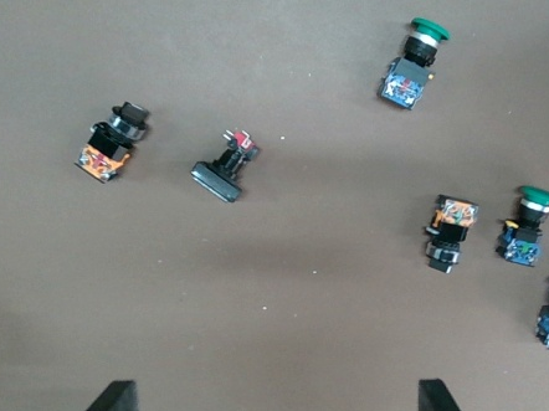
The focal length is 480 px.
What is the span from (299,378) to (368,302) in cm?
11.7

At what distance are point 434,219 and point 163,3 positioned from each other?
1.094 feet

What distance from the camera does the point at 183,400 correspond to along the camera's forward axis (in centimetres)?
54.3

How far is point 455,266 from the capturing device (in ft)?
1.642

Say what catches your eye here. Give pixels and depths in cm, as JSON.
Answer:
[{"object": "push buttons", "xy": [527, 225], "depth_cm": 47.4}]

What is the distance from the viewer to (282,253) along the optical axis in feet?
1.648

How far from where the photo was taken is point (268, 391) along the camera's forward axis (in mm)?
538

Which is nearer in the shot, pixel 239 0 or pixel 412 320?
pixel 239 0

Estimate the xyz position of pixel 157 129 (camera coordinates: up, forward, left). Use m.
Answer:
(0.073, 0.477, 0.113)

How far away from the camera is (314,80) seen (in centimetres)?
46.3

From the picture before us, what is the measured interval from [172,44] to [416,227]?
0.987 feet

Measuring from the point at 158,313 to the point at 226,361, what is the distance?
0.092 metres

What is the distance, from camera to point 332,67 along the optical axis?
0.460 meters

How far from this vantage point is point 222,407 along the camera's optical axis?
0.544 metres

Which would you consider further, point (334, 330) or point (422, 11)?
point (334, 330)

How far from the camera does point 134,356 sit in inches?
20.97

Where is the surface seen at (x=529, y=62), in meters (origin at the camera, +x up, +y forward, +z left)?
(0.140, 0.454, -0.249)
